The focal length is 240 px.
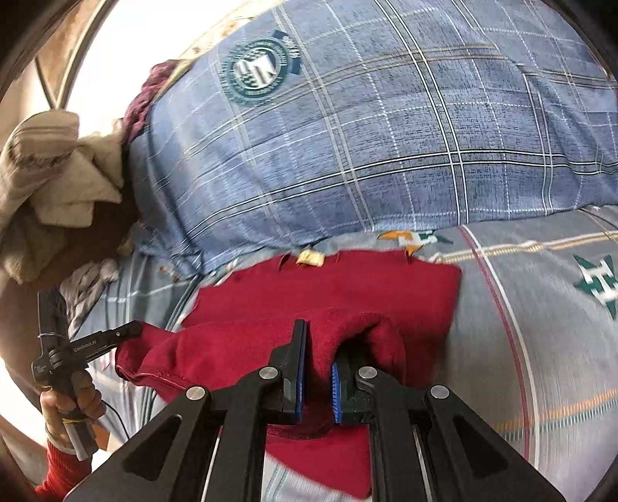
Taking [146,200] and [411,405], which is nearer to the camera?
[411,405]

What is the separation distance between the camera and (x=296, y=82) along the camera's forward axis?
11.55 inches

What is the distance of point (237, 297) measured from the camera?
0.352 metres

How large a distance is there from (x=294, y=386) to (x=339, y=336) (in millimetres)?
29

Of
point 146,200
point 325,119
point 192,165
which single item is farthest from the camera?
point 146,200

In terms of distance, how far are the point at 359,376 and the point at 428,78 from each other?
1.153 feet

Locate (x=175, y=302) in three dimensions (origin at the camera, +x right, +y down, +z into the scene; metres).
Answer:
(-0.312, 0.097, 0.485)

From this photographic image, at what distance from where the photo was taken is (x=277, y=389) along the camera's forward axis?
7.2 cm

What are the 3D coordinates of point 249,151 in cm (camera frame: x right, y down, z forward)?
(-10.7, -19.2, 37.8)

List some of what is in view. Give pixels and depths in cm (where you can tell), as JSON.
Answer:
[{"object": "bedsheet", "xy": [541, 309]}, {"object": "red cloth", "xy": [328, 294], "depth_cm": 27.4}, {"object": "plaid pillow", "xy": [386, 135], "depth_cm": 28.7}]

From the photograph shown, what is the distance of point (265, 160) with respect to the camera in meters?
0.374

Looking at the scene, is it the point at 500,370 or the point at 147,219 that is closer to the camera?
the point at 500,370

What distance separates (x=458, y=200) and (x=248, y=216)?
1.184 ft

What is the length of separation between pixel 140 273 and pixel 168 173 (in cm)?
25.6

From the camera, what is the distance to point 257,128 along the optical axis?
35.2 centimetres

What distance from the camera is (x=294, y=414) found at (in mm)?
63

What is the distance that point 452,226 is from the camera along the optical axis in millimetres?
309

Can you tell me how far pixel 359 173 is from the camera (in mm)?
326
